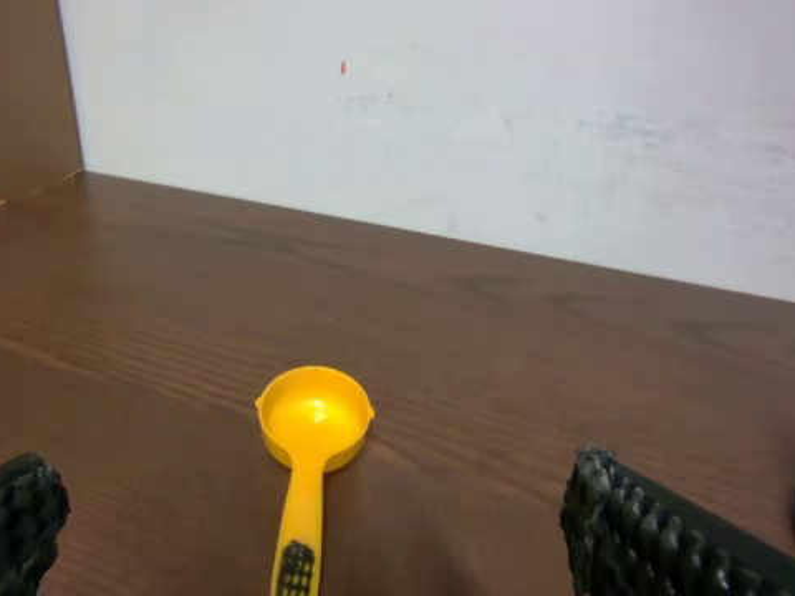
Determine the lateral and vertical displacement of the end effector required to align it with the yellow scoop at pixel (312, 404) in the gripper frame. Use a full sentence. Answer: Aligning the claw with the yellow scoop at pixel (312, 404) in gripper coordinates takes 0.1 inches to the left and 5.1 inches down.
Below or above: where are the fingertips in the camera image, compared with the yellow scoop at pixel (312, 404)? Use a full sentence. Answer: The fingertips appear below the yellow scoop at pixel (312, 404) in the camera image.
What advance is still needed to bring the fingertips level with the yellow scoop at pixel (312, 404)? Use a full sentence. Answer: For the fingertips to be even with the yellow scoop at pixel (312, 404), the arm must advance 7.7 inches.
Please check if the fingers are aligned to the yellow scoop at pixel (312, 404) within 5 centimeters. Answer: nope
